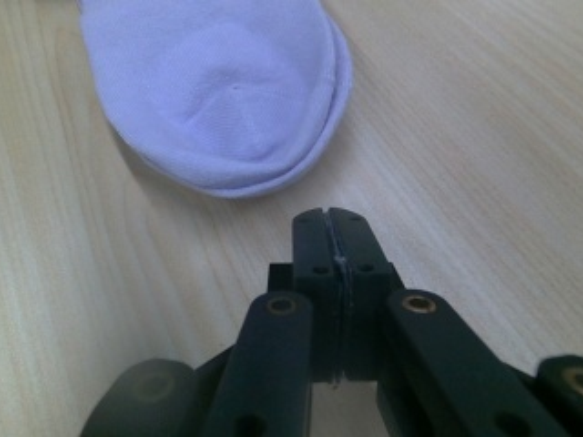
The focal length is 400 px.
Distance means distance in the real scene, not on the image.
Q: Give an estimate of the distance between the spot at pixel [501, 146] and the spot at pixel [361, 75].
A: 0.051 m
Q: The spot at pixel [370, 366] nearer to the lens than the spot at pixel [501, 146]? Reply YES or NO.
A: YES
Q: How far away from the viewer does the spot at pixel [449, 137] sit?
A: 0.124 m
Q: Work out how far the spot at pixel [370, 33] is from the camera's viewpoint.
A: 0.143 m
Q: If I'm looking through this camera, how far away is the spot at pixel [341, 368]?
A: 0.071 m
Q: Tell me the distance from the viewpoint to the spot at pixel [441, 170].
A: 0.121 m
